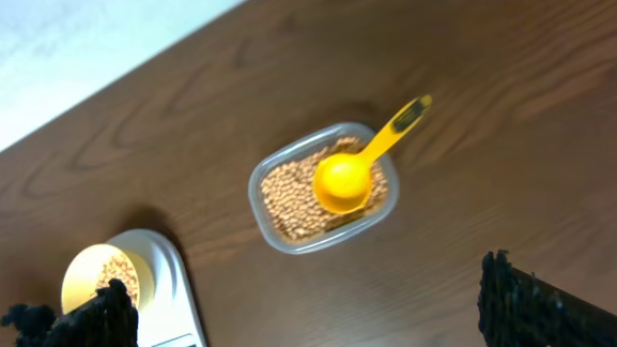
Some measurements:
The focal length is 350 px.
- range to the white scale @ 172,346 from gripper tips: 436 millimeters
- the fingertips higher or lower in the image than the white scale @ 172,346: higher
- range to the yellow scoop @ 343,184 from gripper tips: 297 millimeters
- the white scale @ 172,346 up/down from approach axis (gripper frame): down 318 millimeters
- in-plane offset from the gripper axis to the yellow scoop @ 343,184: right 53 millimeters / down 94 millimeters
